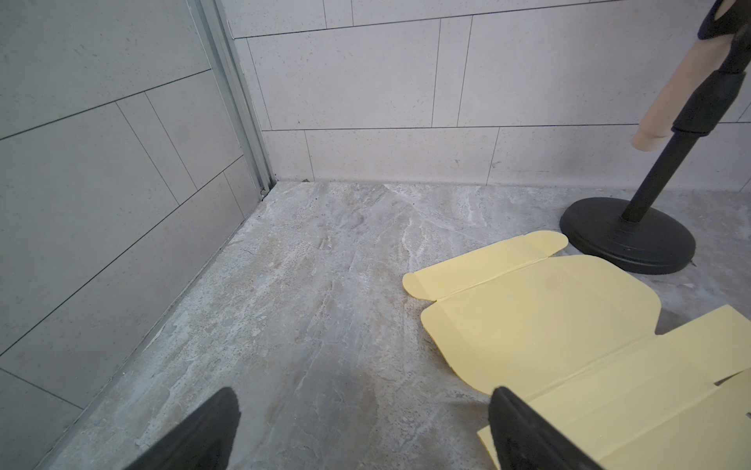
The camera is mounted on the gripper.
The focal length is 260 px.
I need to line up with the yellow paper box at (536, 324). How far sideways? Answer in centimetres. Answer: 15.9 centimetres to the right
how far forward must the claw go to be level with the yellow paper box at (536, 324)
Answer in centimetres. Answer: 12.0 centimetres
